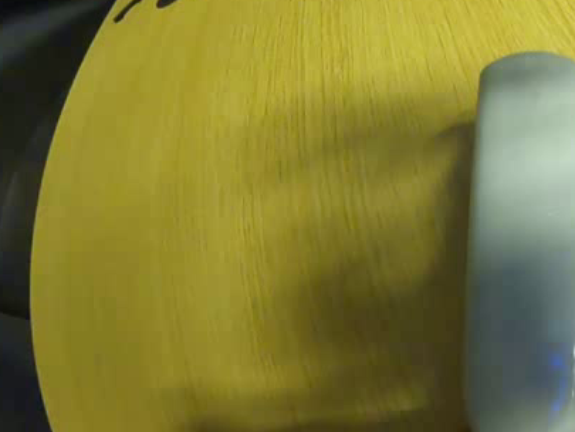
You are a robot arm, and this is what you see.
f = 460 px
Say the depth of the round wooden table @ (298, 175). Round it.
18cm
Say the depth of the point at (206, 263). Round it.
19cm
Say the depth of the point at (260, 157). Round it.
20cm
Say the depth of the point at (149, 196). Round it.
23cm
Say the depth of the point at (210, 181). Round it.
21cm
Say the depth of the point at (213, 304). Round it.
19cm
